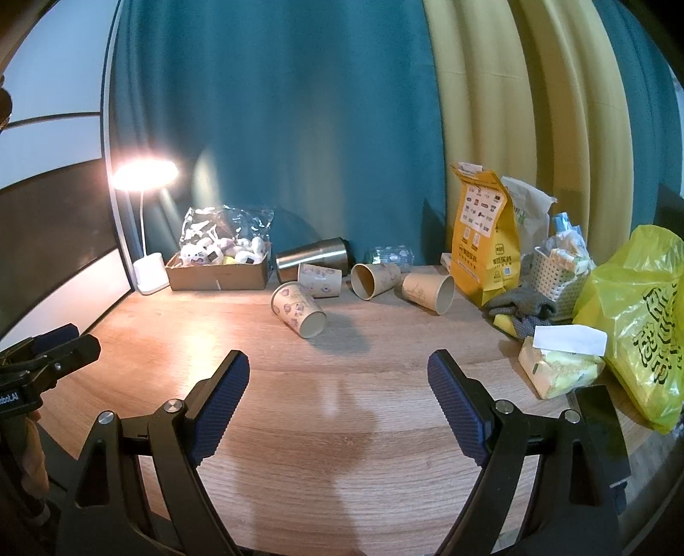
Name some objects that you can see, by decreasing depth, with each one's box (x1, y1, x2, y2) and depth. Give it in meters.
clear plastic bag: [177, 205, 274, 266]; 0.570 m
stainless steel tumbler: [275, 237, 351, 283]; 0.562 m
cardboard box: [166, 253, 270, 291]; 0.544 m
paper cup: [351, 263, 401, 300]; 0.519 m
paper cup: [298, 263, 342, 298]; 0.497 m
white desk lamp: [113, 159, 178, 295]; 0.422 m
paper cup: [402, 273, 455, 315]; 0.422 m
yellow paper bag: [451, 163, 520, 306]; 0.415 m
paper cup: [271, 282, 327, 339]; 0.409 m
white plastic basket: [530, 248, 589, 320]; 0.339 m
gray cloth: [484, 286, 557, 340]; 0.331 m

